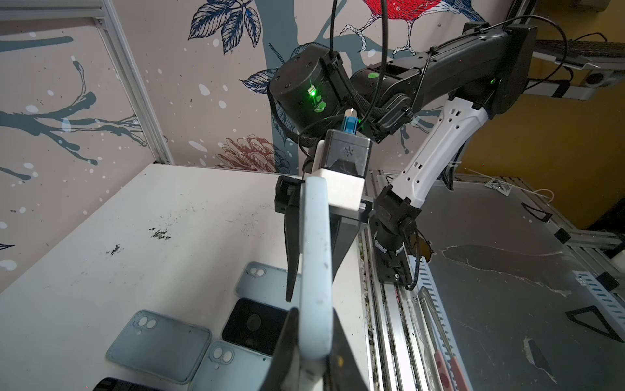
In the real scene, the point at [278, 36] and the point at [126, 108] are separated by 51.5 centimeters, point to point.
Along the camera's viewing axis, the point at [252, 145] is 76.7 centimeters out.
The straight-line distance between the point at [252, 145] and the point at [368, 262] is 52.1 centimeters.
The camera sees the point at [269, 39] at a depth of 56.7 centimeters.
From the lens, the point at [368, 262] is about 51.2 centimeters away.
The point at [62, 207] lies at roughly 53.5 centimeters from the camera.
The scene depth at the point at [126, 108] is 67.5 centimeters.
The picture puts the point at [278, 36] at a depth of 56.1 centimeters.
